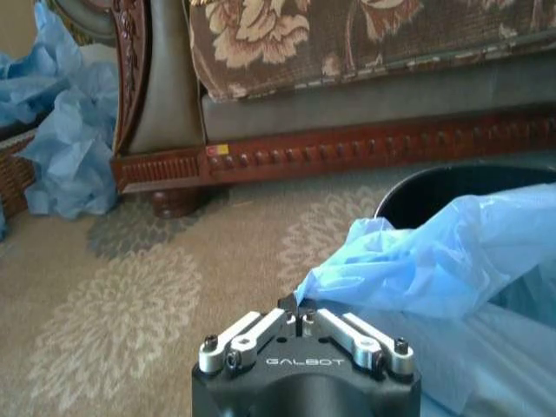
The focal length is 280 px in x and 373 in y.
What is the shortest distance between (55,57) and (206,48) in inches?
34.78

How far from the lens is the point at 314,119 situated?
680 mm

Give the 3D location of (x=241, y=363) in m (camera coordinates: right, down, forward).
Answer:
(-0.018, 0.049, 0.122)

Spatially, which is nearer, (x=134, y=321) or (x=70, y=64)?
(x=134, y=321)

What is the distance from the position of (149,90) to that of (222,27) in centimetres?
24.0

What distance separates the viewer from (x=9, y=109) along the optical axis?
93.5cm

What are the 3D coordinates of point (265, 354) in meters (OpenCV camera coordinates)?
(-0.008, 0.049, 0.129)

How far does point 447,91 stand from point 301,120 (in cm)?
33.4

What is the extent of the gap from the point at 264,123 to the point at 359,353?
0.608 m

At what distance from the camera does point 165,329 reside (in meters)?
0.527

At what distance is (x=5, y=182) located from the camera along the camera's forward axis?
925mm

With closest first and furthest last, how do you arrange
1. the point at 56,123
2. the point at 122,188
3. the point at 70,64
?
the point at 122,188 < the point at 56,123 < the point at 70,64

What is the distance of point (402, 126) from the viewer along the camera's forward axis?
0.664 metres

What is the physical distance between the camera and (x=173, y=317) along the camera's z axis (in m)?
0.546

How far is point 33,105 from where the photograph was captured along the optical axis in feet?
3.210

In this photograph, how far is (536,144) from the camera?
2.141ft

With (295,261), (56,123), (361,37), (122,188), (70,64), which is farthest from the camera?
(70,64)

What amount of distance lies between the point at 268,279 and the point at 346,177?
1.284 ft

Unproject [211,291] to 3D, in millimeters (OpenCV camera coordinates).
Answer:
(-146, 124, 587)

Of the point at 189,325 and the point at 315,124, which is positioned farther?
the point at 315,124

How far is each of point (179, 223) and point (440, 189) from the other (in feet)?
2.253

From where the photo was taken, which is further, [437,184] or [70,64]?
[70,64]

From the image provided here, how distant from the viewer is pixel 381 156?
0.687m
